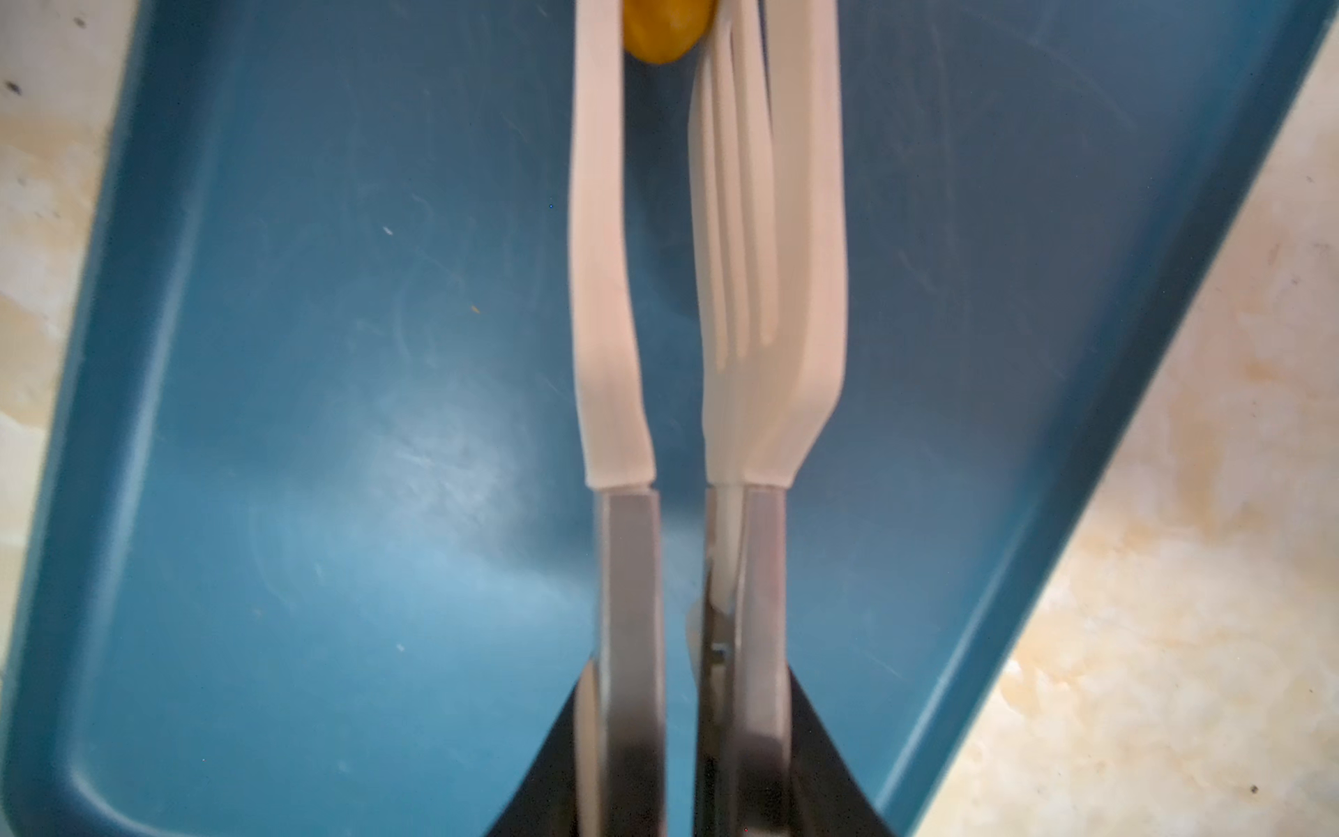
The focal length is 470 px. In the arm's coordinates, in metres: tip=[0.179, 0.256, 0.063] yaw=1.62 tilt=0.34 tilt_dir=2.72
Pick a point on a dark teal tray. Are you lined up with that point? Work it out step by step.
Dark teal tray: at (304, 632)
Going straight down, the gripper lands at: (647, 559)
Offset right in the image ≈ -0.095 m
Offset up in the image ≈ -0.012 m
Image right, in the arm's axes = (cos(yaw), sin(yaw)) = (cos(1.62), sin(1.62)) = (-0.049, 0.999)
Image up, in the arm's axes = (-sin(yaw), cos(yaw)) = (-0.999, -0.049)
Move = offset right × image right + offset up × image up = -0.095 × (-0.049, 0.999) + (-0.012) × (-0.999, -0.049) = (0.017, -0.094) m
Target = tip + move = (0.179, 0.256) + (0.017, -0.094) = (0.196, 0.162) m
Length of the move = √(0.017² + (-0.094)²) = 0.096 m
Lined up (within 0.02 m)? 0.096 ≥ 0.02, so no
